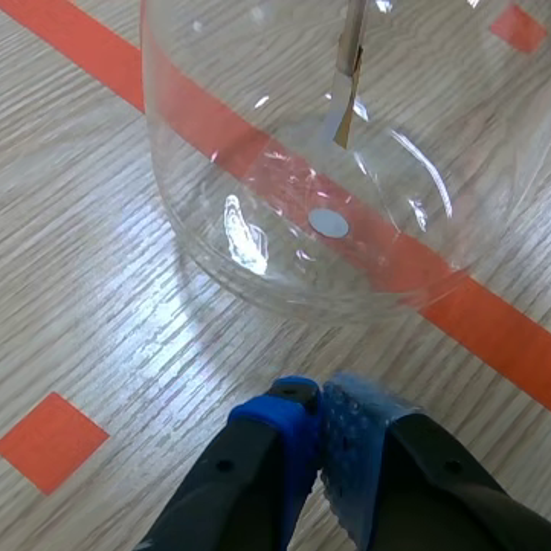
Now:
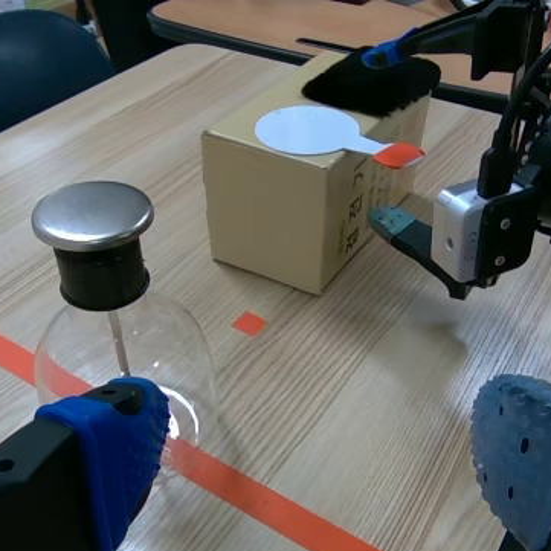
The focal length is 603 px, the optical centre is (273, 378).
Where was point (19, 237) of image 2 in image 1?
out of view
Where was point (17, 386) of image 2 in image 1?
[84, 89]
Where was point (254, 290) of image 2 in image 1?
out of view
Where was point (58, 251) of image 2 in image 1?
out of view
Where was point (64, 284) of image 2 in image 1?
out of view
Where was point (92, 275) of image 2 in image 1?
out of view
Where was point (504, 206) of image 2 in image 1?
out of view
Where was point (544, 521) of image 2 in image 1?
on the gripper
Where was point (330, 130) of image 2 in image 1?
out of view
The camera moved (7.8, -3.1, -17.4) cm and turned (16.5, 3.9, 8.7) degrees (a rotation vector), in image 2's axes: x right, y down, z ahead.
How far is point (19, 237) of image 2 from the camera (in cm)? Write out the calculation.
In image 1: out of view, so can't triangulate
Depth by eye ~ 49.3 cm
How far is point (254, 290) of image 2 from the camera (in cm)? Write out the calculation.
In image 1: out of view, so can't triangulate
Depth by eye ~ 44.6 cm
